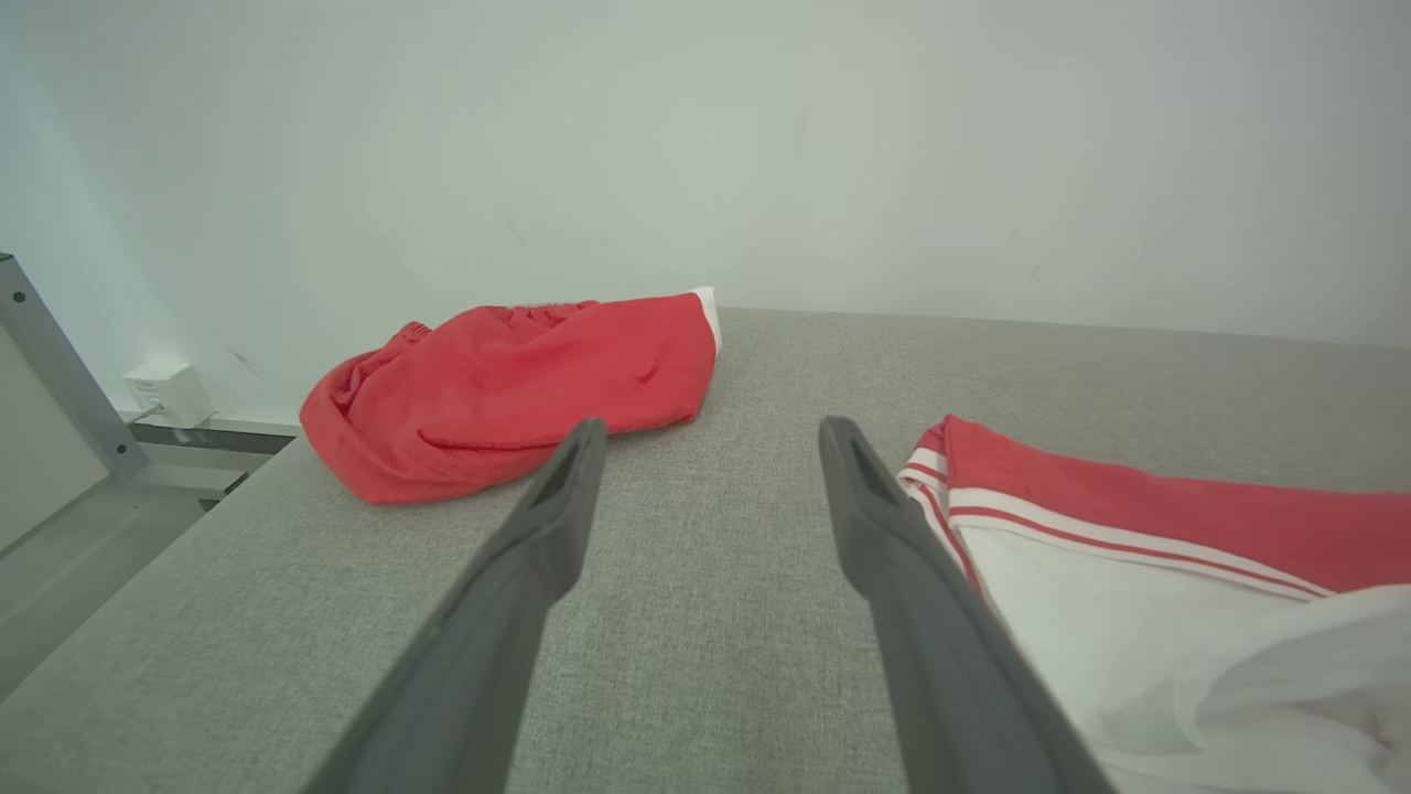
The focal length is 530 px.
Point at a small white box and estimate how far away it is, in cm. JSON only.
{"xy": [163, 384], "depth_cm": 75.4}
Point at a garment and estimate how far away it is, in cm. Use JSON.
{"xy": [443, 411], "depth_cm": 26.0}
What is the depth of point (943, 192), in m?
0.537
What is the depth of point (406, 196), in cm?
60.5
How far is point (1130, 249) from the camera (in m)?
0.541
